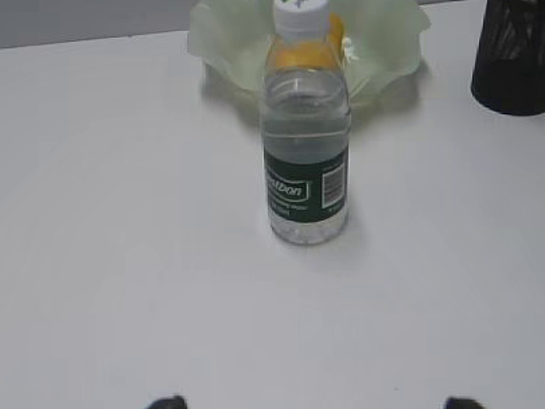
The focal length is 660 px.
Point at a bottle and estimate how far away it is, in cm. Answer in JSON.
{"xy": [304, 90], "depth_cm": 39.5}
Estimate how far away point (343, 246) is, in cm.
47.7
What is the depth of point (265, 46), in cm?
64.8
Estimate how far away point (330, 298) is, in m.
0.45
